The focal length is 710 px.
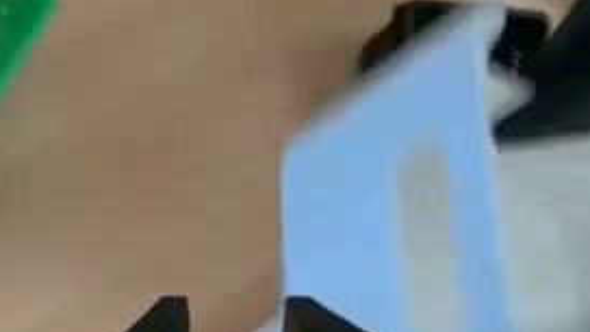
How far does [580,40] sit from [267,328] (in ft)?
0.892

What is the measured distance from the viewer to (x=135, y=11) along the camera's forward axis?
0.425 metres

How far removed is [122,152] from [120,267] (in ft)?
0.226

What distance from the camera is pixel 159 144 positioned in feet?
1.401

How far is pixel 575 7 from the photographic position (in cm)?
25.4

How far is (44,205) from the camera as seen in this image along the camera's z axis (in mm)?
389

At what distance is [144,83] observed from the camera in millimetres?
425

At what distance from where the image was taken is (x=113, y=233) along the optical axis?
0.409m

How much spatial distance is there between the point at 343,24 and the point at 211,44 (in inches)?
4.02

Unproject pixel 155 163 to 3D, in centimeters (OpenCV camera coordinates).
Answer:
(-8.6, -0.2, 42.5)

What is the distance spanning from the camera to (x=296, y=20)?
0.484 metres

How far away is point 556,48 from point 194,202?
0.240m

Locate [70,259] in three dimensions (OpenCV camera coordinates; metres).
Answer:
(-0.131, 0.054, 0.395)

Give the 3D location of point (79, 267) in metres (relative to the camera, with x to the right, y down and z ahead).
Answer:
(-0.126, 0.059, 0.397)

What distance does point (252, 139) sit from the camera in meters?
0.460

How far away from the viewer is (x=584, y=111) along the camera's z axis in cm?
25.4
